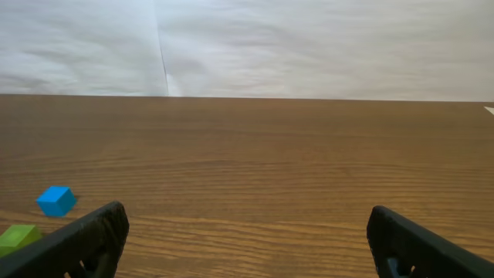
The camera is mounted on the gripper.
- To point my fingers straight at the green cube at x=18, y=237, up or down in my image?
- The answer is down.
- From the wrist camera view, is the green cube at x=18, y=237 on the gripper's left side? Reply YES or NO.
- YES
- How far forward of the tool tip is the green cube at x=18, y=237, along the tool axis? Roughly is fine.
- Roughly 11 cm ahead of the tips.
